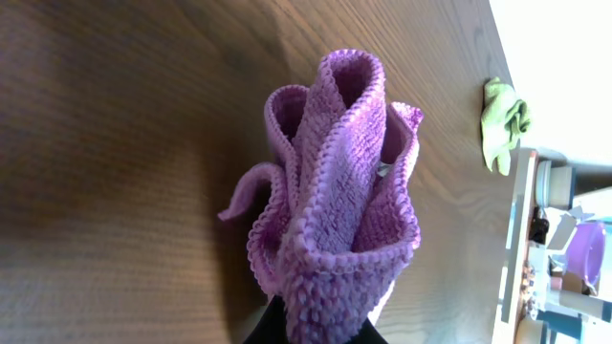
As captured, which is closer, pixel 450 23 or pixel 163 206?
pixel 163 206

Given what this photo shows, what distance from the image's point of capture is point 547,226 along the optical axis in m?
1.133

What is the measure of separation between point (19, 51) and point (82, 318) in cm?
9.5

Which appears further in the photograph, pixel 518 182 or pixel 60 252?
pixel 518 182

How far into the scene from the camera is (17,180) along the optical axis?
0.324ft

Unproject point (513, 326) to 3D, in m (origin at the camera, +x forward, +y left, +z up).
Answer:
(0.985, -0.657, -0.493)

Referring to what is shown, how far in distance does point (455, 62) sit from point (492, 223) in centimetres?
42.5

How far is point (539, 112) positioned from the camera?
0.859 meters

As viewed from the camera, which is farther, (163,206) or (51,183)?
(163,206)

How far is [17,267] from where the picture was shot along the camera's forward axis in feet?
0.330

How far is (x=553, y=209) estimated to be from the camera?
115.1 centimetres

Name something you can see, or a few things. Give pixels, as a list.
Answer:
- purple cloth [334,191]

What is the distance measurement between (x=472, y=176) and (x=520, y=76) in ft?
1.261

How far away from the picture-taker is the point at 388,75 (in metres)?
0.273

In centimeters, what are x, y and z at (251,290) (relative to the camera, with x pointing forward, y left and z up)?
(17.6, 3.2, -6.7)

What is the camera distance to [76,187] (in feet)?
0.362

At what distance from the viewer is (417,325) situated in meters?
0.382

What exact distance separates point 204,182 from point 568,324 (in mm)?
1793
